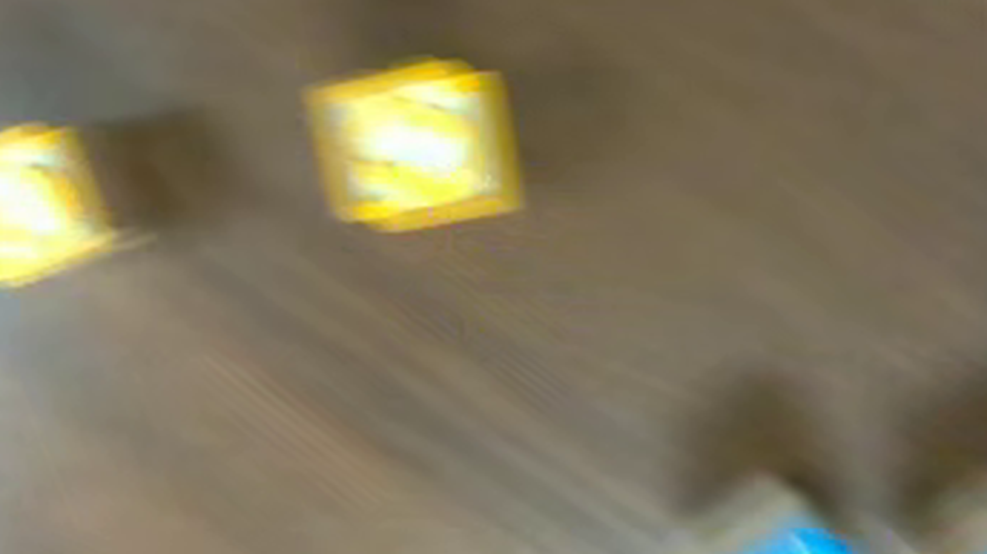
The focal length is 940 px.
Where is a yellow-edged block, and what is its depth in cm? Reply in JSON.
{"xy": [408, 124], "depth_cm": 20.1}
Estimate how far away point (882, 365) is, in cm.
22.5
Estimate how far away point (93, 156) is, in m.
0.241
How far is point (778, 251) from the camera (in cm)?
22.4
